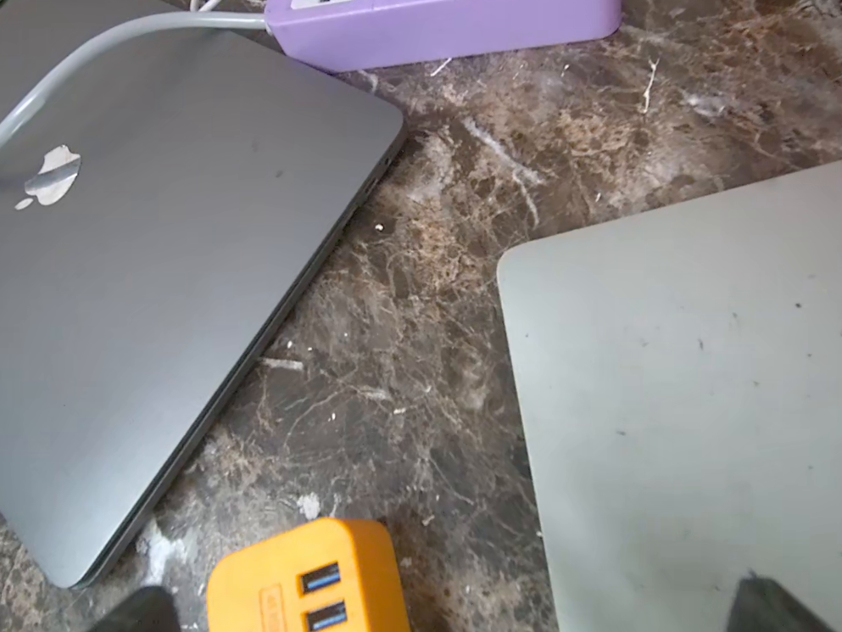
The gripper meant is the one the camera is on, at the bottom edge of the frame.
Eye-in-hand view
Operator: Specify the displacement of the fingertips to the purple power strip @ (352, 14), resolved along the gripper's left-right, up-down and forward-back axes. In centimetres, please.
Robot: 4.7 centimetres to the left, 7.6 centimetres up and 20.9 centimetres forward.
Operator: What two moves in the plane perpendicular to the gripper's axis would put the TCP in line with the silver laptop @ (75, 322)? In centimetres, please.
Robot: 16.4 centimetres to the left and 3.4 centimetres down.
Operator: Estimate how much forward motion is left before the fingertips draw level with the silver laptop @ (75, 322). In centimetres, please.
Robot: 14.9 centimetres.
